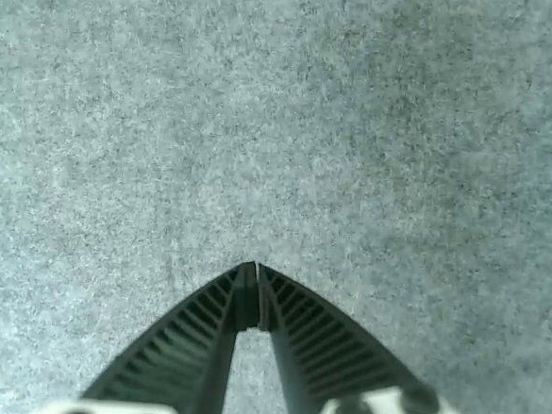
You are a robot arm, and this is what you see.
The point at 343,305: more than 14 centimeters from the lens or not?
(a) Yes (b) No
a
How far away does the point at 436,94 sit from the point where this was shot?
(a) 55.1 centimeters (b) 36.7 centimeters (c) 24.4 centimeters (d) 16.3 centimeters
c
What's the depth of the point at 2,91 in this frame?
(a) 12.8 centimeters (b) 26.0 centimeters
b
